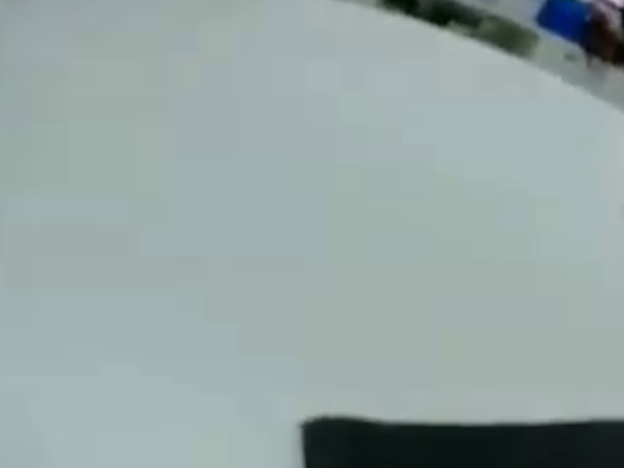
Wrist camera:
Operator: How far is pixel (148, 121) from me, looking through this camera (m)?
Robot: 0.28 m from the camera.
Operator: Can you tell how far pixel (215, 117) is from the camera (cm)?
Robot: That's 29 cm.
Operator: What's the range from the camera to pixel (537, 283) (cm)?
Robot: 22 cm, roughly.
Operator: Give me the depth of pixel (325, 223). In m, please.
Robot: It's roughly 0.22 m from the lens.
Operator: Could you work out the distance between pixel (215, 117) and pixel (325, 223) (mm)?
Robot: I'd say 127 mm.
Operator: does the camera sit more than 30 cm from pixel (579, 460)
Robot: no
